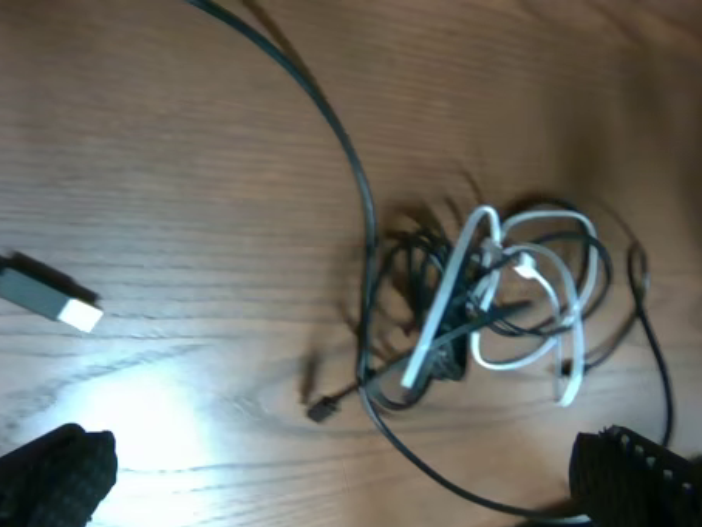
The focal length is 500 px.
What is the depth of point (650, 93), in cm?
34.9
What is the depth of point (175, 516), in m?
0.272
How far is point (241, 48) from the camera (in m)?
0.219
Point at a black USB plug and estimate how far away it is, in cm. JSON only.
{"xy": [34, 285], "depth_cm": 20.3}
